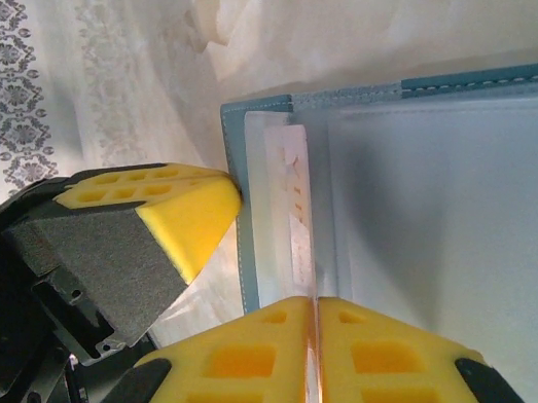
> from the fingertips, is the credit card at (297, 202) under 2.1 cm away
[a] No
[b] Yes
a
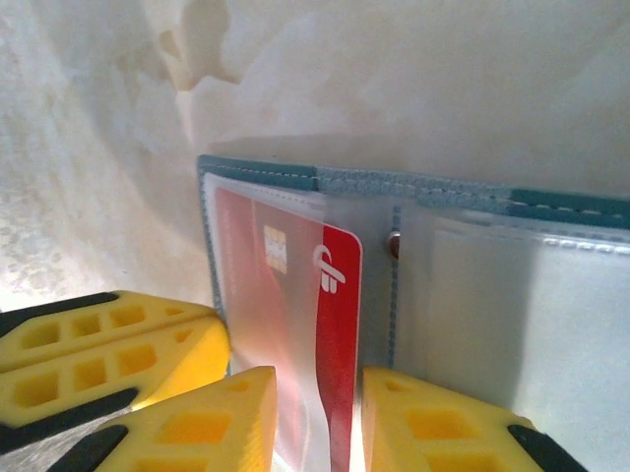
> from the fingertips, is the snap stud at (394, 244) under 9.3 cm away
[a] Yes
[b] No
a
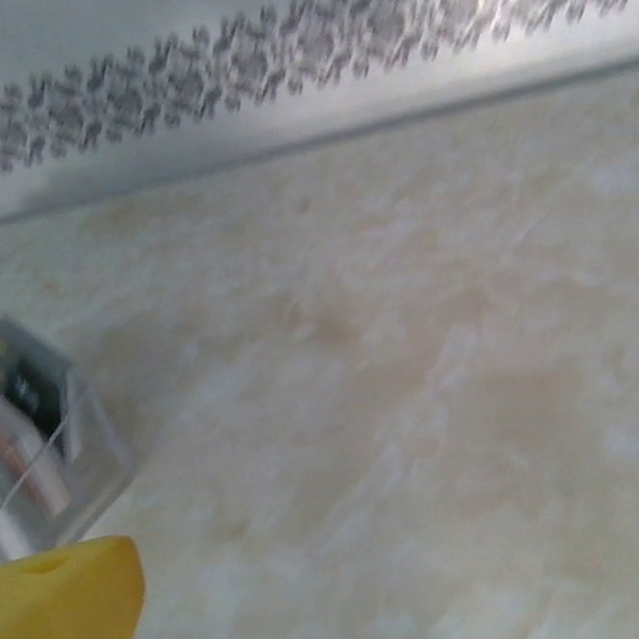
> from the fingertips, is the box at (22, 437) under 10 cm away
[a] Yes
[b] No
b
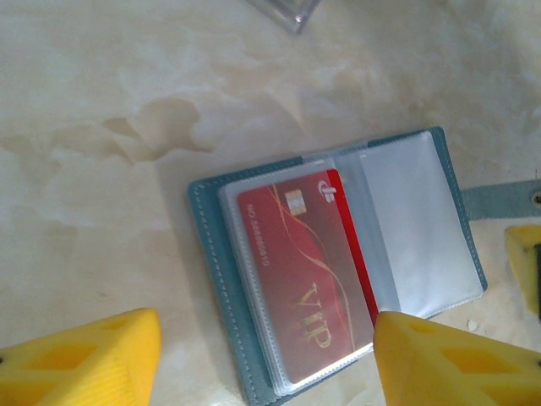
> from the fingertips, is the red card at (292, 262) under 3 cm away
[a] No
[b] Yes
a
